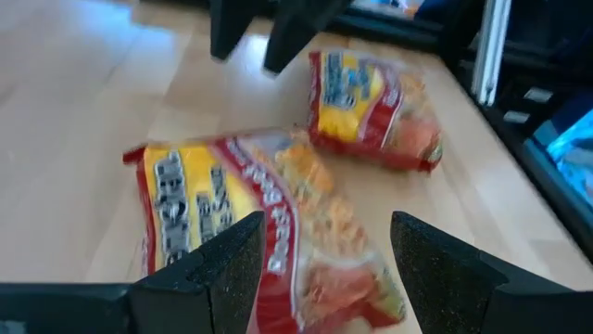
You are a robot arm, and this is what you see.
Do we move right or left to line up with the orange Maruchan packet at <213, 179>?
Left

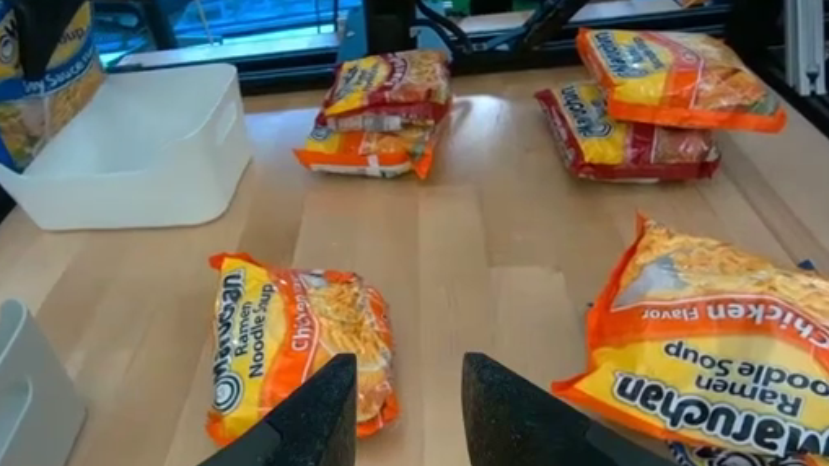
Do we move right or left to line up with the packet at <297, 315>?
Left

